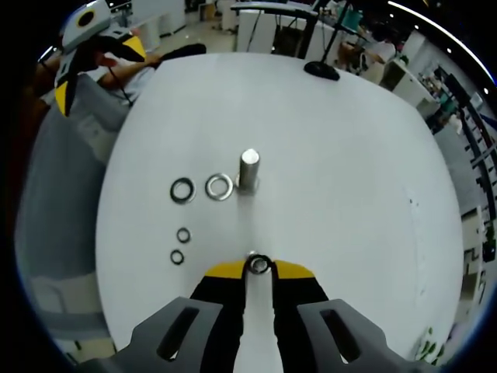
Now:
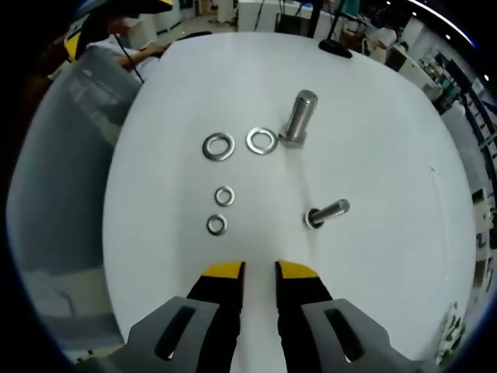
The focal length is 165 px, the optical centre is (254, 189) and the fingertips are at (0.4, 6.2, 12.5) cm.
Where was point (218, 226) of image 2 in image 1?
[179, 258]
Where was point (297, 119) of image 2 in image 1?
[244, 175]
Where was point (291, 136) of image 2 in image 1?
[243, 186]
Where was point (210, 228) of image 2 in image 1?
[173, 259]
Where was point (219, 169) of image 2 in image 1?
[182, 211]
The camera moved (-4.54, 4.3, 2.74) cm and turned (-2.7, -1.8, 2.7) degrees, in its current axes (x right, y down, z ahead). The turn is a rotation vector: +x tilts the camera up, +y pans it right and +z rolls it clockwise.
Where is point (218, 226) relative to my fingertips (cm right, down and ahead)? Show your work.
In image 1: (179, 258)
Lens distortion: too large to triangulate
Depth by eye ~ 14.4 cm
Right of the camera ~ -3.3 cm
Down from the camera ~ 3.3 cm
Offset = (right, down, depth) - fingertips = (-3.3, 3.3, 14.4) - (0.4, 6.2, 12.5) = (-3.7, -2.9, 1.9) cm
Between the fingers? no
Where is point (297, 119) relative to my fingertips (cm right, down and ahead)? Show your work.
In image 1: (244, 175)
Lens distortion: small
Without the rotation = (244, 175) rotated by (2.7, 1.8, -2.7) degrees = (248, 168)
Parallax in x = 248 - 297 = -49 px
Pixels from centre = 248 - 254 = -6 px
Depth = (focal length * move right - pixels from centre * move ahead) / parallax = (165 * (-4.54) - (-6) * 2.74) / (-49) = (-749.1 - (-16.44)) / (-49) = -732.66 / (-49) = 15.0 cm
Right of the camera ~ 4.3 cm
Down from the camera ~ -7.0 cm
Offset = (right, down, depth) - fingertips = (4.3, -7.0, 15.0) - (0.4, 6.2, 12.5) = (3.9, -13.2, 2.5) cm
Between the fingers? no
